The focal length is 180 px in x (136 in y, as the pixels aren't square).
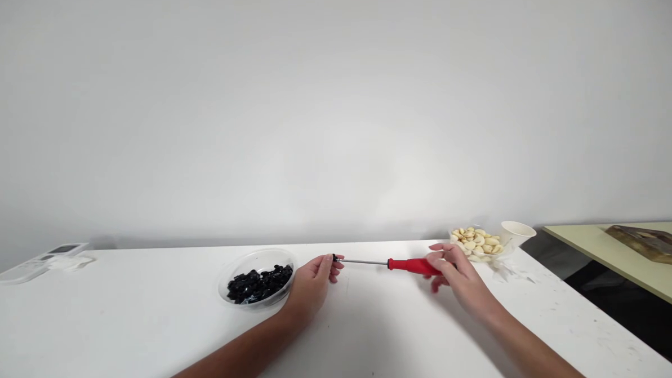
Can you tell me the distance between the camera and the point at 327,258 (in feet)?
1.174

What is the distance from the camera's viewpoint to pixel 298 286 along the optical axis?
306 mm

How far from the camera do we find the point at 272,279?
351 millimetres

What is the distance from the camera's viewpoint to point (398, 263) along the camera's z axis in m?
0.309

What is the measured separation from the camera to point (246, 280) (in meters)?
0.352

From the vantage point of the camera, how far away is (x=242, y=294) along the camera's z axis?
0.336 m

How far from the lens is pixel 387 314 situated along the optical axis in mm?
292

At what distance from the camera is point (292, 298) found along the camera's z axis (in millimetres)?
291

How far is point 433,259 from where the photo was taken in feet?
0.866

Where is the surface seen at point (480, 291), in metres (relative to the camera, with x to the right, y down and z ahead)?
(0.208, 0.196, 0.226)
